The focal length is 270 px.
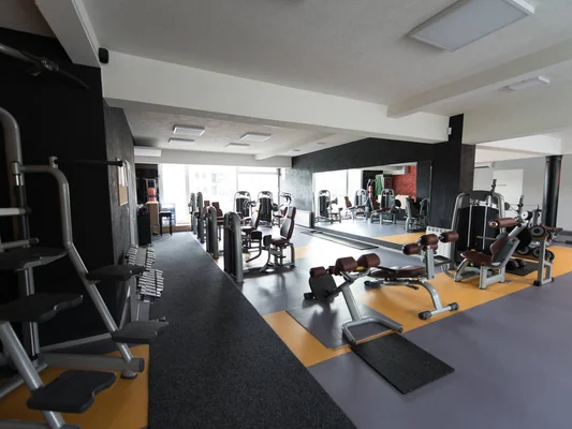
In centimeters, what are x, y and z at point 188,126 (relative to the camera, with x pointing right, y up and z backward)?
(-180, 162, -486)

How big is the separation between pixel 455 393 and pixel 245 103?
3.01 meters

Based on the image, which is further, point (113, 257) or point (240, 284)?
point (240, 284)

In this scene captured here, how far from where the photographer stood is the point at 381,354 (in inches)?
81.0

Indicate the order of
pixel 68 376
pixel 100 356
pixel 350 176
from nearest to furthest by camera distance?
1. pixel 68 376
2. pixel 100 356
3. pixel 350 176

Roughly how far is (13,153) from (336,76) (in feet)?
9.23

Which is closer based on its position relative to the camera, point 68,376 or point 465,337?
point 68,376

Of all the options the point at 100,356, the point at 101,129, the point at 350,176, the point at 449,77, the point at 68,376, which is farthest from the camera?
the point at 350,176

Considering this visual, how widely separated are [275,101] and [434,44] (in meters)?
1.59

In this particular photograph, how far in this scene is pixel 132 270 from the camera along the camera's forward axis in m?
1.78

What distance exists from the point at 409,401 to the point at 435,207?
394cm

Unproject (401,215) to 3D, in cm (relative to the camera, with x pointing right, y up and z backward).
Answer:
(399, -2, -938)

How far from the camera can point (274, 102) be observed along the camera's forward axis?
3.06 metres

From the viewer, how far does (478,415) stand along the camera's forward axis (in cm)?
153

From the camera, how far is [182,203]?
9.57m

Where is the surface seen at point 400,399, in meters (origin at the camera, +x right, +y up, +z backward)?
(0.69, -1.12, -1.64)

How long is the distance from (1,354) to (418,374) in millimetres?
2863

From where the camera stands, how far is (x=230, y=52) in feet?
7.66

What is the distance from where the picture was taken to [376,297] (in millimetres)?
3161

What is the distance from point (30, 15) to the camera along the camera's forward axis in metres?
1.67

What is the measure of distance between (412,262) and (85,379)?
4.80m

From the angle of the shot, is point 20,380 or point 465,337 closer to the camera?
point 20,380

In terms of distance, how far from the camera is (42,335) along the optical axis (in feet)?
6.61
